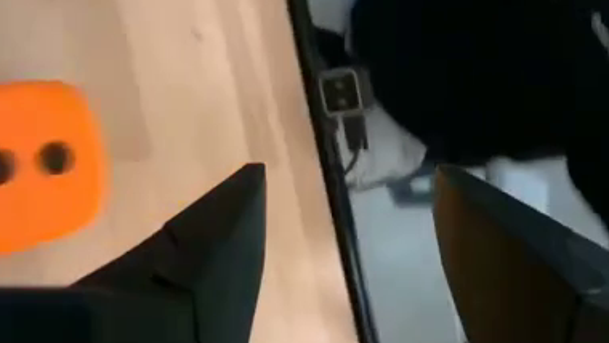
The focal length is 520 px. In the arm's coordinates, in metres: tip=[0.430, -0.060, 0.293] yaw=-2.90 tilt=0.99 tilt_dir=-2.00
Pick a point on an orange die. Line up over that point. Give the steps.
Orange die: pixel (7, 188)
Spot straight below the gripper: (25, 249)
Error right in the picture: about -0.015 m
Error up in the picture: about 0.026 m
Picture right, in the arm's axes = (cos(yaw), sin(yaw)) = (cos(-2.90), sin(-2.90)) = (-0.971, -0.239)
Picture up, in the arm's axes = (-sin(yaw), cos(yaw)) = (0.239, -0.971)
Move = error right * picture right + error up * picture up = -0.015 * (-0.971, -0.239) + 0.026 * (0.239, -0.971) = (0.021, -0.022) m
New position = tip + move = (0.430, -0.060) + (0.021, -0.022) = (0.451, -0.082) m
Distance to move = sqrt(0.021^2 + (-0.022)^2) = 0.030 m
Lined up to begin with (within 0.02 m)? 0.030 >= 0.02, so no
